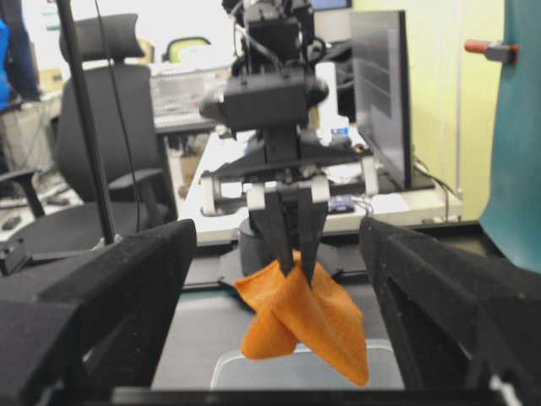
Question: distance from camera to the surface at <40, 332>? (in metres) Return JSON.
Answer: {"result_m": 0.082}

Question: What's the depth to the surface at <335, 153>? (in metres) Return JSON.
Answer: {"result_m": 0.449}

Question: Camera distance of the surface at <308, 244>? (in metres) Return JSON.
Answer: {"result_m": 0.419}

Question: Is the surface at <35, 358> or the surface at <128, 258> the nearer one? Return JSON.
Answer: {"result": "surface at <35, 358>"}

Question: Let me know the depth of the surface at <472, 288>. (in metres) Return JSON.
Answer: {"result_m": 0.095}

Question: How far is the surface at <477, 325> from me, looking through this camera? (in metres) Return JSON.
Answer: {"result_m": 0.093}

